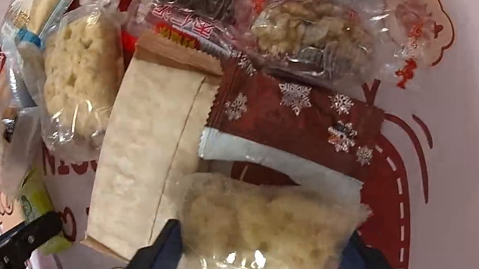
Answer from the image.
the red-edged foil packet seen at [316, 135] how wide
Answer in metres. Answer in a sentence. From the image, the width of the red-edged foil packet seen at [316, 135] is estimated at 0.041 meters.
